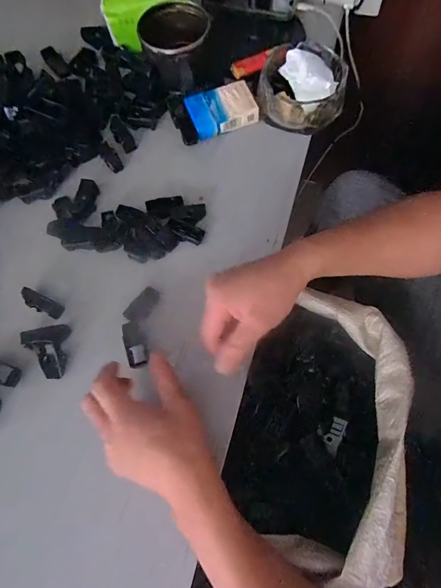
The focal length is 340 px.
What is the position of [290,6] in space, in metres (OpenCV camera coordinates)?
(0.116, -0.465, 0.608)

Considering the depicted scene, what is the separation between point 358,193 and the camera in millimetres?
453

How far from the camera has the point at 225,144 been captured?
0.485 m

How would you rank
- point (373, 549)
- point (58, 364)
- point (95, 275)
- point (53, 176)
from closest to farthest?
point (373, 549) → point (58, 364) → point (95, 275) → point (53, 176)

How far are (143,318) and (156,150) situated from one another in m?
0.247

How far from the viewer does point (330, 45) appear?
57.0 centimetres

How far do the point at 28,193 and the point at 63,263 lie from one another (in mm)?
122

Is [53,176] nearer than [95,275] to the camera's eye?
No

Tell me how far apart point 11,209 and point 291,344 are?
0.401 m

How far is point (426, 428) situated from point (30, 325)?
0.551 m

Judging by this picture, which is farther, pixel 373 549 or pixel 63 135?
pixel 63 135

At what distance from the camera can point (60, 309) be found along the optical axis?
1.327ft

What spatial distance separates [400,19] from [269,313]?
59.2 centimetres

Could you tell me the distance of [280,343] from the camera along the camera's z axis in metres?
0.422

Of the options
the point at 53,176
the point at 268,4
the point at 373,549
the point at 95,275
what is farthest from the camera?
the point at 268,4

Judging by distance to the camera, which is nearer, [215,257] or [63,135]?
[215,257]

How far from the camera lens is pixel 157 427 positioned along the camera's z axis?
0.922 ft

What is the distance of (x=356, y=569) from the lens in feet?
0.920

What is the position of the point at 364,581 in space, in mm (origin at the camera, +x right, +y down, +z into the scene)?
(130, 260, 279)

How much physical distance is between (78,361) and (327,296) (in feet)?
1.012

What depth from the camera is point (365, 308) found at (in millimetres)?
413

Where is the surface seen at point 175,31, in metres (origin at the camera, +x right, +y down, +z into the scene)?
(-0.062, -0.358, 0.512)

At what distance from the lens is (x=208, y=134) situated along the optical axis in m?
0.487
